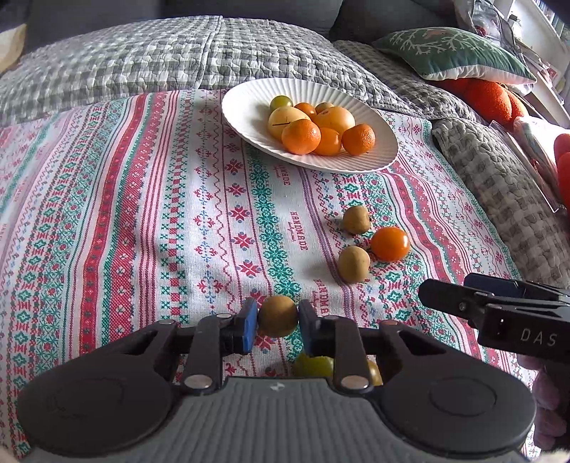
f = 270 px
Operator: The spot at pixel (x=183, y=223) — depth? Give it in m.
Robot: About 0.201 m.
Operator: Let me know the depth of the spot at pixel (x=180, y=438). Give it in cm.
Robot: About 4.1 cm.
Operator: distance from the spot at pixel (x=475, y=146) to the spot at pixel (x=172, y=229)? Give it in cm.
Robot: About 46.5 cm.
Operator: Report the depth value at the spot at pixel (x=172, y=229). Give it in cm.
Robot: About 19.6 cm.
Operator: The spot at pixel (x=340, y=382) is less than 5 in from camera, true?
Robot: Yes.
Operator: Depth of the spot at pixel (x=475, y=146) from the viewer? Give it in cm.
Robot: About 33.4 cm.
